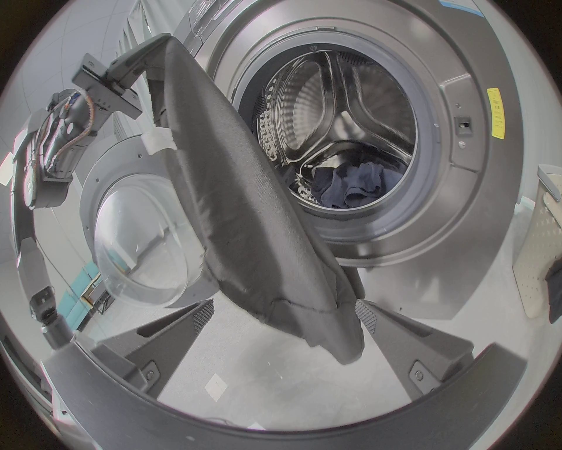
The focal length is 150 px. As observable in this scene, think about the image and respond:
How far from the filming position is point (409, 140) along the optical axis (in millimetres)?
305

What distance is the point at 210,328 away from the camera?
21.72 inches

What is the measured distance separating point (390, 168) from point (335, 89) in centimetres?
26.7

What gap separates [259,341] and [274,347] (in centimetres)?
6.3

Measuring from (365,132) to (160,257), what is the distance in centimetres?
61.8

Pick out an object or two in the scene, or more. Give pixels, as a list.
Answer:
- garment (251, 235)

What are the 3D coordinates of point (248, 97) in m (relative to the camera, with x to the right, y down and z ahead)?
(-0.053, -0.205, 0.200)

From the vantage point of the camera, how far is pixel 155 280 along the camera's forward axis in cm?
31.8

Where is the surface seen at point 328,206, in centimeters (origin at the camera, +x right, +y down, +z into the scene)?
(11.2, -4.4, 35.4)

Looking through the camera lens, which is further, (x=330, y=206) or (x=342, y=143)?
(x=342, y=143)

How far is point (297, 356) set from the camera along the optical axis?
35.9 centimetres

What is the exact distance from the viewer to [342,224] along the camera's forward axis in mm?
286

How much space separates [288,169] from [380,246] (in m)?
0.405

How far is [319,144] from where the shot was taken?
1.470 ft

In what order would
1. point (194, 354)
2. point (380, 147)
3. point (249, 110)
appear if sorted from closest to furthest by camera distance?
point (249, 110) < point (380, 147) < point (194, 354)

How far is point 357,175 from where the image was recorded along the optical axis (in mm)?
348

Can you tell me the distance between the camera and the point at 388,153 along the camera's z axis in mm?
359

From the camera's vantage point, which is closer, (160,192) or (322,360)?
(160,192)
